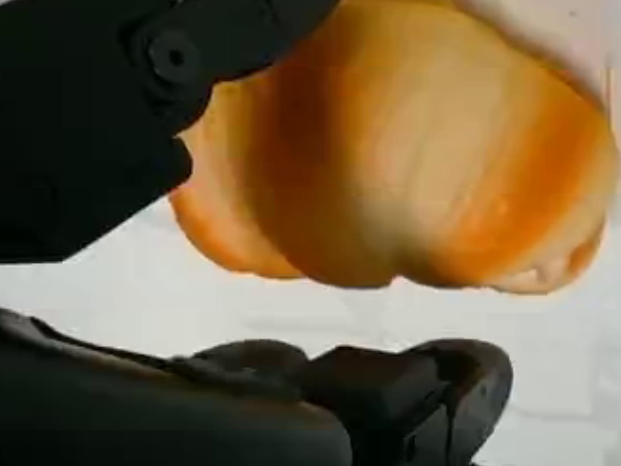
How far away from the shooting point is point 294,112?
151 millimetres

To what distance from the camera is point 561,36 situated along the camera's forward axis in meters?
0.148

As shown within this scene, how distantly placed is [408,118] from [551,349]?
0.567 ft

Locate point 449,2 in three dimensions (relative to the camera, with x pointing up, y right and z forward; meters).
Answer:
(0.046, 0.028, 0.148)

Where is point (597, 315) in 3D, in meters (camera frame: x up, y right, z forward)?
(-0.029, 0.099, 0.249)

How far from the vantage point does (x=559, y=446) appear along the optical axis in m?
0.392

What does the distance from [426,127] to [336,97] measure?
19 millimetres

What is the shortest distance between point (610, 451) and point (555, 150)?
0.954 ft

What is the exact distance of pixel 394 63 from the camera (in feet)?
0.470

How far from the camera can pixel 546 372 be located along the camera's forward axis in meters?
0.305

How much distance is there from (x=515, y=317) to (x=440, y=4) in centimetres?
15.0

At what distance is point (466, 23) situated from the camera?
0.471 ft

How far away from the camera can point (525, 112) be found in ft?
0.476

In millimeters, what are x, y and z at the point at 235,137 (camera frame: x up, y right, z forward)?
(20, -15, 158)

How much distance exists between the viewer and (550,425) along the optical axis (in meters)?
0.366

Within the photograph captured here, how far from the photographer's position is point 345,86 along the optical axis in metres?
0.145

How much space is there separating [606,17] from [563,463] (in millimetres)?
341

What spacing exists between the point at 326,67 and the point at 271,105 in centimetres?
1.4
